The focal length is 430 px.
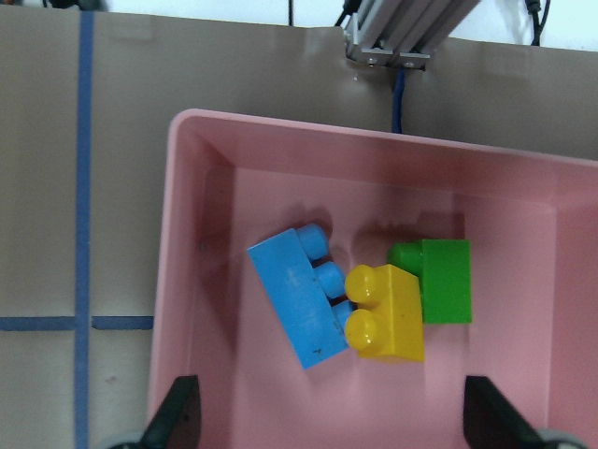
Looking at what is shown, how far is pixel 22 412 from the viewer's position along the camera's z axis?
318 millimetres

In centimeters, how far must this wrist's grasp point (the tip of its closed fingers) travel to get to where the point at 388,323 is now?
15.6

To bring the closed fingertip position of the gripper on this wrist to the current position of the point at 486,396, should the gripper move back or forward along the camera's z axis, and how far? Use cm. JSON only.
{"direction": "back", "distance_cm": 3.1}

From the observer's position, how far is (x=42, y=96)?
0.329 m

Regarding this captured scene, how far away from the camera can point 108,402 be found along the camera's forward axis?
1.069ft

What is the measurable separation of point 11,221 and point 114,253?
0.256ft

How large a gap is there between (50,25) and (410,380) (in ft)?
1.308

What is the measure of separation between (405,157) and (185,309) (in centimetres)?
18.3

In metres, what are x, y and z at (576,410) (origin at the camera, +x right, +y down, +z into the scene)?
(0.219, 0.146, 0.343)

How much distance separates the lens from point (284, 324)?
12.15 inches

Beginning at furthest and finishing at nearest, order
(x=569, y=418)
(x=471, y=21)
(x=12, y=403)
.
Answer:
(x=471, y=21)
(x=569, y=418)
(x=12, y=403)

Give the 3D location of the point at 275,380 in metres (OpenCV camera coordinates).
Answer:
(-0.021, 0.121, 0.340)

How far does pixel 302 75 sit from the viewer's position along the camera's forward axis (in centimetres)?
35.6

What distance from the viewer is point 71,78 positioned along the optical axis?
0.333 m

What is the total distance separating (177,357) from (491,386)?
0.206m

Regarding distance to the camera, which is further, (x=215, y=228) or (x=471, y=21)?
(x=471, y=21)

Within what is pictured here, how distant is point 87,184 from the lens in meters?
0.330

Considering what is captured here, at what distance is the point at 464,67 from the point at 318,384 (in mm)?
295

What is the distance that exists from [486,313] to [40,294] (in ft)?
1.163

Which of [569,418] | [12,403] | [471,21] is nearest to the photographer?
[12,403]

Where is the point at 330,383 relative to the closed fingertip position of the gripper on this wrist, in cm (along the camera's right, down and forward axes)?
(1.1, 6.7, 18.5)

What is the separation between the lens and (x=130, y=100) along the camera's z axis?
338 millimetres

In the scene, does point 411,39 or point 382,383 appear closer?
point 411,39

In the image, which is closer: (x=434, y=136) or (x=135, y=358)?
(x=135, y=358)

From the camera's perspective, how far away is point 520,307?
0.370m

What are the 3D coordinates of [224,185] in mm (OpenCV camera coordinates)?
(-60, -32, 340)

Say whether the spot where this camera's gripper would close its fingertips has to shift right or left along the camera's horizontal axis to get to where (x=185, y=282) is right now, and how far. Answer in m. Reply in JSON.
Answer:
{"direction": "left", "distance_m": 0.091}
